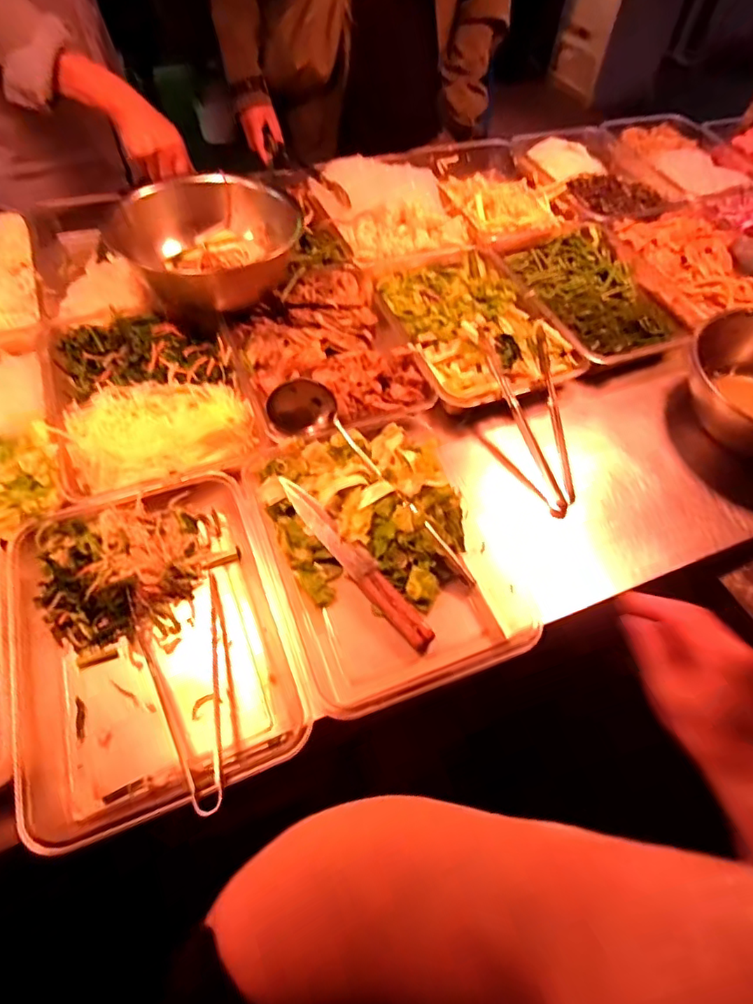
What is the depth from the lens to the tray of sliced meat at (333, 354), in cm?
85.3
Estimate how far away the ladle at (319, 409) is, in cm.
70.0
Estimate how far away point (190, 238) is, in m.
0.820
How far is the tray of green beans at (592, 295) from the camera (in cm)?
98.2
